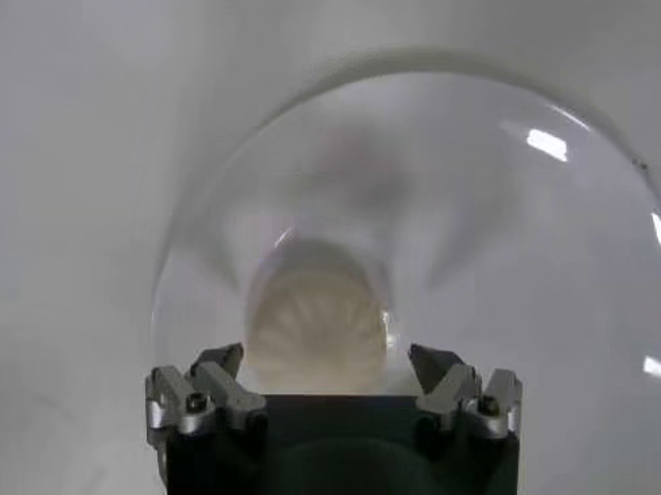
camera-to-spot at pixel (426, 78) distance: 24.5cm
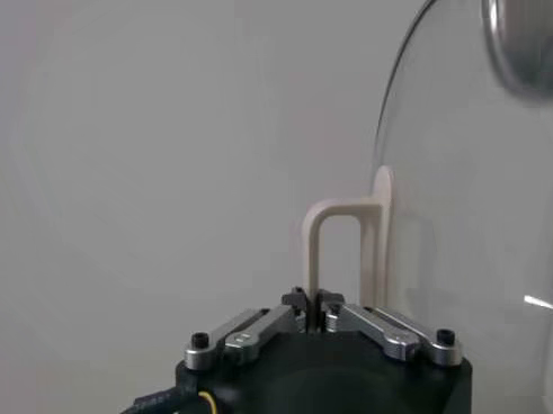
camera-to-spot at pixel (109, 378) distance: 62.5cm
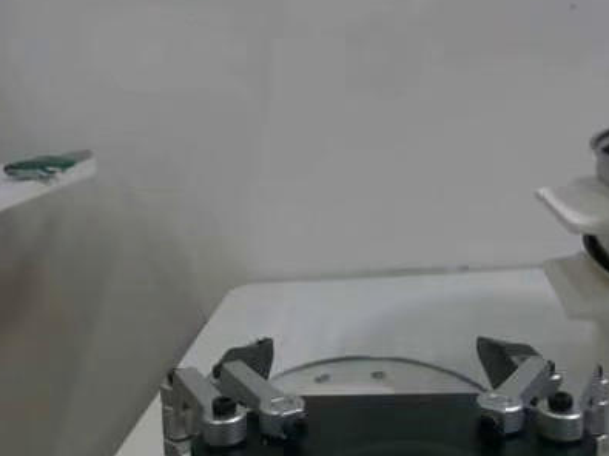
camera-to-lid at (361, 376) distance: 47.3cm
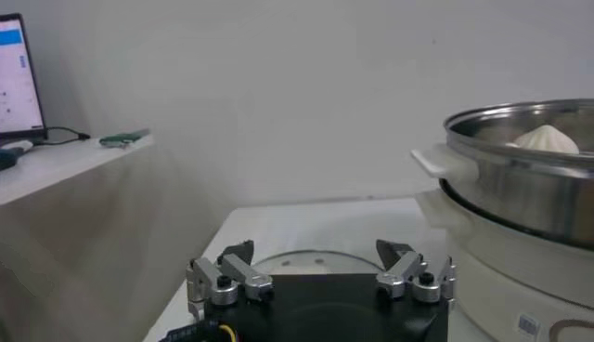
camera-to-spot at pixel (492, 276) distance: 30.0cm
